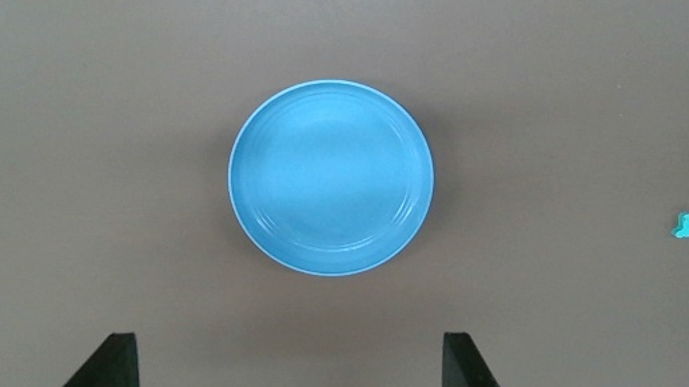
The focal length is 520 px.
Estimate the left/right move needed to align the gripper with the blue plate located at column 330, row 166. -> right by 1.5 cm
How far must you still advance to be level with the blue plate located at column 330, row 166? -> approximately 35.3 cm
